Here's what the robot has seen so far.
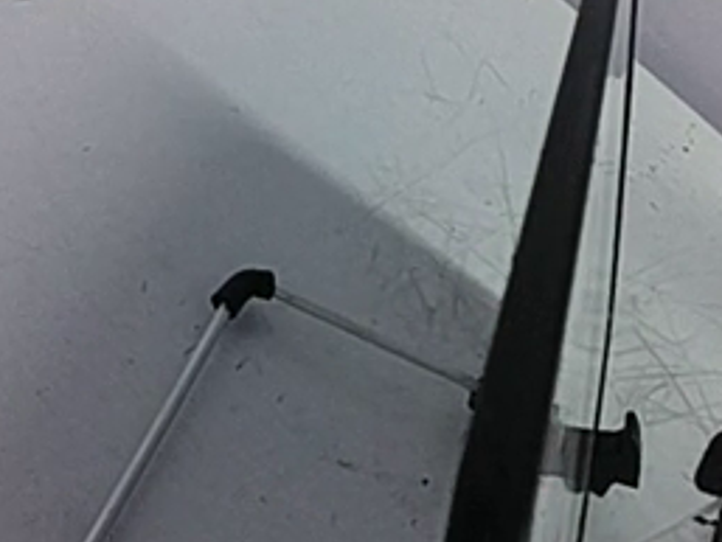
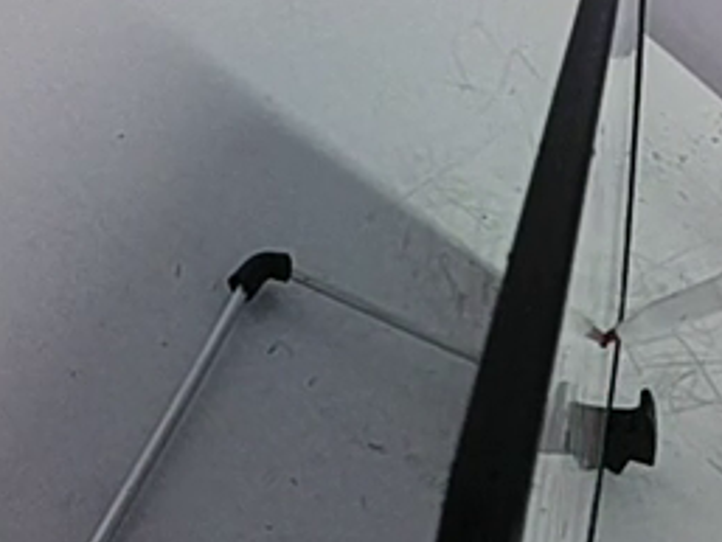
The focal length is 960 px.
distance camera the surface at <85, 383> 29.6 cm
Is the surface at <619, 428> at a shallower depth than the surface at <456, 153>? Yes
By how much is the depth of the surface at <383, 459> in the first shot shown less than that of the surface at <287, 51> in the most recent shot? 13.7 cm
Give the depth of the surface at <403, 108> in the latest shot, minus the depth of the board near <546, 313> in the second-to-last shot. 39.7 cm
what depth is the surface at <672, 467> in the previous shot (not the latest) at 39.1 cm
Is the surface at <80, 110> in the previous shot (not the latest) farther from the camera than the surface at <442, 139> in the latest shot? No
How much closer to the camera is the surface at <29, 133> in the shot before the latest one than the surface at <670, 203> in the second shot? 15.8 cm
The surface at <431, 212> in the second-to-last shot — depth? 44.3 cm
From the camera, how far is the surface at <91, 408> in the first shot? 29.4 cm
